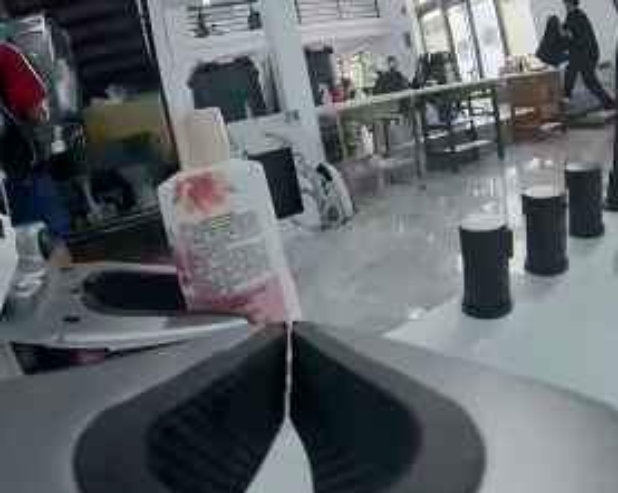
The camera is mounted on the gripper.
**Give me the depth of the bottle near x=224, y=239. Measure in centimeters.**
Roughly 18.4 centimeters.

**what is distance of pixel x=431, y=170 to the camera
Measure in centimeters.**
Roughly 321.9 centimeters.

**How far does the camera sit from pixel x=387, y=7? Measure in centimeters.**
Roughly 534.3 centimeters.

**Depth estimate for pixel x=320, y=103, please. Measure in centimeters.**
Roughly 263.7 centimeters.

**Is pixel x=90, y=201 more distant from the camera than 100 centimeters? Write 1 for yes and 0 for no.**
1

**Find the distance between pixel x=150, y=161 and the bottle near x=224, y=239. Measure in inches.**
Roughly 76.0 inches.

